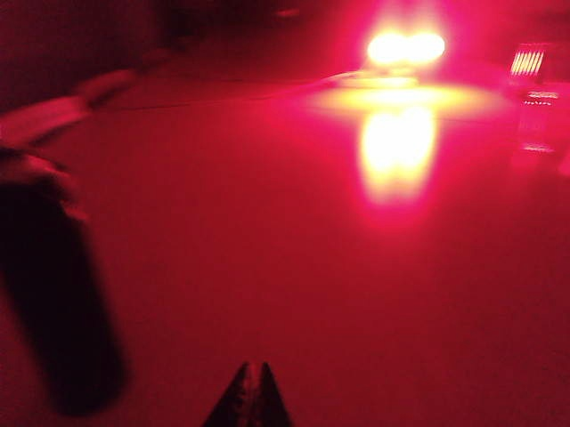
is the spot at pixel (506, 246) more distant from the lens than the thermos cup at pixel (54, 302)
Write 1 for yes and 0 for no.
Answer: 1
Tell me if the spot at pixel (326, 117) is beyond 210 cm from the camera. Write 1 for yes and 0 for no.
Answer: 0
